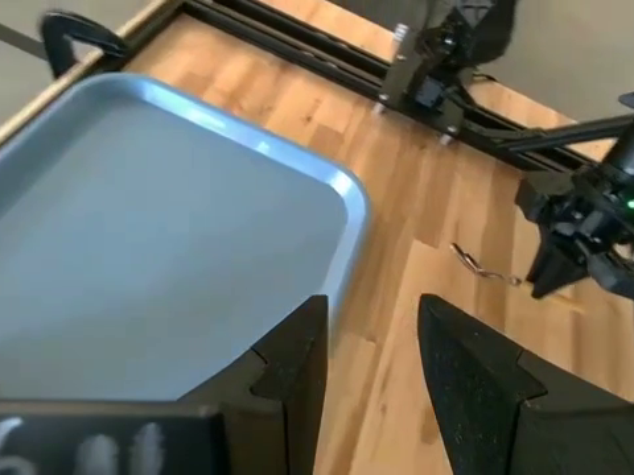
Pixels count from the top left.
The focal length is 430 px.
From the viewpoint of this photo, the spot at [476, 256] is 52.3 cm away.
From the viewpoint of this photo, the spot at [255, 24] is 62.3 cm away.
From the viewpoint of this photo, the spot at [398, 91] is 60.4 cm away.
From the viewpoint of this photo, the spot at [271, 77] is 59.6 cm away.
